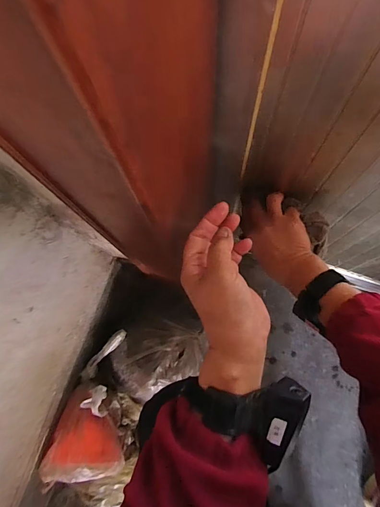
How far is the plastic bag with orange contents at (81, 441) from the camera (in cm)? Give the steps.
Endpoints: (82, 384), (82, 482)
Physical size: about 18.1 cm
Apparent size = 482 - 384 = 98 px
Focal length: about 350 px
Distance from the camera = focal length * physical size / apparent size = 350 * 18.1 / 98 = 64.6 cm
